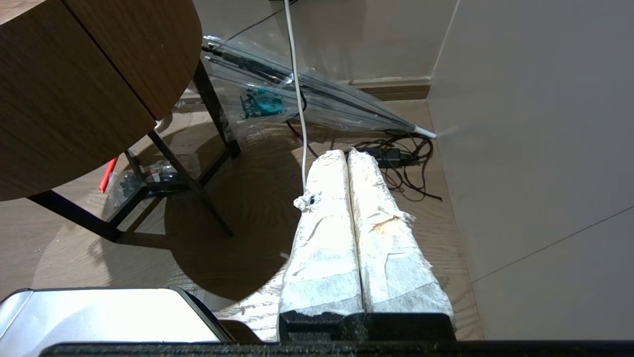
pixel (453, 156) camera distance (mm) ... 691
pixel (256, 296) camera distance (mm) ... 712
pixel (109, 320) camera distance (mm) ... 438
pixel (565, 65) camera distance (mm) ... 313
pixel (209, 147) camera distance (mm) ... 904
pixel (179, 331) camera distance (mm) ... 440
